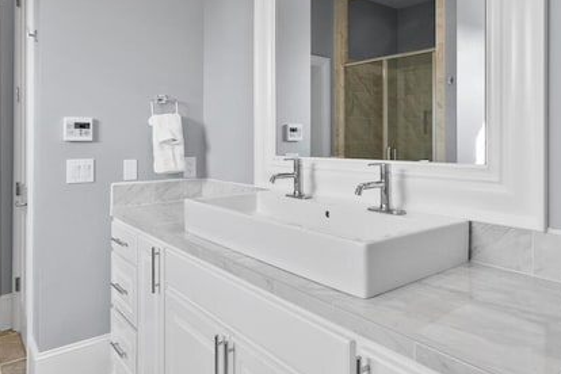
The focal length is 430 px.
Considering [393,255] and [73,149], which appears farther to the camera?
[73,149]

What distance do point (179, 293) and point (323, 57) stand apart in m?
1.04

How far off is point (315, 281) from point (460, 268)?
1.30 feet

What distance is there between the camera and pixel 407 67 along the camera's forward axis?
1401 mm

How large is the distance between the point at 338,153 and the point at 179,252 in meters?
0.68

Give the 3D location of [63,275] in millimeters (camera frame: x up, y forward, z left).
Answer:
(-402, 2169, 1000)

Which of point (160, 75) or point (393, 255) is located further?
point (160, 75)

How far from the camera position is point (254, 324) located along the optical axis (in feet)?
3.79

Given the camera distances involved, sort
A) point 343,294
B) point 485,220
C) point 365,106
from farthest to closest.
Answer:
point 365,106, point 485,220, point 343,294

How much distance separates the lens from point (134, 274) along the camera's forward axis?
1.90 meters

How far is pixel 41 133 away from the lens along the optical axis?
6.63ft

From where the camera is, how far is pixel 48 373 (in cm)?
215

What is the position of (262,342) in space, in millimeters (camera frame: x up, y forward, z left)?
(-381, 1129, 41)

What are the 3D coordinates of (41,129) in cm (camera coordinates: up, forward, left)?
(26, 202, 106)

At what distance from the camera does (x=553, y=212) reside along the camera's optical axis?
1.02 meters

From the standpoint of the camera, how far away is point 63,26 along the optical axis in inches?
80.1

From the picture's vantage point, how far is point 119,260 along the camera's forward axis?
2.07 m

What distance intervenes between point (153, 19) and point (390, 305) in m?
1.99

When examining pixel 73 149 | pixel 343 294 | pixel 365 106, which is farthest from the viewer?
pixel 73 149

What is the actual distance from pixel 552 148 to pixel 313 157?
0.93 meters

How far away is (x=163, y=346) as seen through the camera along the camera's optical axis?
168 cm

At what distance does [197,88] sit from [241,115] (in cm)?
43
